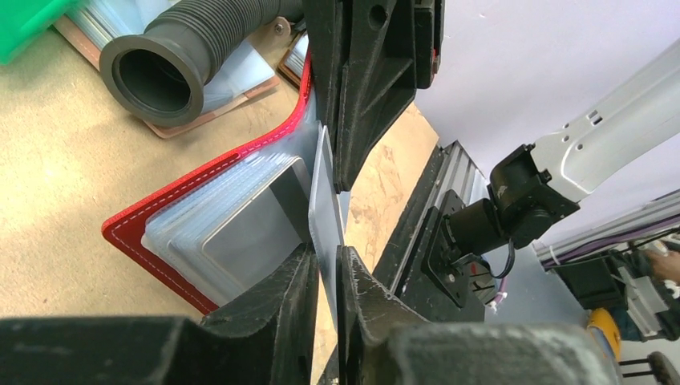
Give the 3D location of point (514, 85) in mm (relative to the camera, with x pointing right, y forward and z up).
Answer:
(302, 611, 193)

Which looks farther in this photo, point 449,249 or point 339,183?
point 449,249

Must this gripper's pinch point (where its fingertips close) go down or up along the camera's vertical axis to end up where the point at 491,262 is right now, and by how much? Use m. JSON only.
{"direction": "down", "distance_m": 0.074}

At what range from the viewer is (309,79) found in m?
0.171

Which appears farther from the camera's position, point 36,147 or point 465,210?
point 465,210

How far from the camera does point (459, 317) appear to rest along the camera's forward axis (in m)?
0.382

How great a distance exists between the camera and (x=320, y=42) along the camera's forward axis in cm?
16.2

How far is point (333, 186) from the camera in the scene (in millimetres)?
173

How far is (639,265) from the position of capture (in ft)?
3.564

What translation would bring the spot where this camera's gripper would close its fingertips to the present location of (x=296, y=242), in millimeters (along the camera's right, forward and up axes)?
(-16, 18, 1)

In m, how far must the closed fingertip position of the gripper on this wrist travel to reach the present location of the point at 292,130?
0.057

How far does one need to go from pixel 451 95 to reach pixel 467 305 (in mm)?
413

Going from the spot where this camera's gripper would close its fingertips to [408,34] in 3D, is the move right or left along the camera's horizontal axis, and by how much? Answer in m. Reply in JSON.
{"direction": "right", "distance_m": 0.040}

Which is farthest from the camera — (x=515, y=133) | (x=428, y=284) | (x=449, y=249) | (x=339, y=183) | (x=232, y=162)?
(x=515, y=133)

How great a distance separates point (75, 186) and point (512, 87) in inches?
25.41

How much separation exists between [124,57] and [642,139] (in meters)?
0.403

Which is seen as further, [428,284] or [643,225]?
[643,225]

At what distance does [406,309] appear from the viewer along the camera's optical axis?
7.9 centimetres

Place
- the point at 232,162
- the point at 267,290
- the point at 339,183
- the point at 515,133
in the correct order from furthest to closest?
the point at 515,133
the point at 339,183
the point at 232,162
the point at 267,290

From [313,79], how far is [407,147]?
37.3cm

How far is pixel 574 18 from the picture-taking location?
0.533 metres

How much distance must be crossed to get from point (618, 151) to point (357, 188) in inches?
9.80

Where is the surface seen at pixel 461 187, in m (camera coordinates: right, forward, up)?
(0.203, 0.599, 0.012)

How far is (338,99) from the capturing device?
16.9 cm

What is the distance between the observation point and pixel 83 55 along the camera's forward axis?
0.735ft

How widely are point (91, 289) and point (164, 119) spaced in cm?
10.2

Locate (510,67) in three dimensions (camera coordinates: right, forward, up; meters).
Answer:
(0.290, 0.600, 0.220)
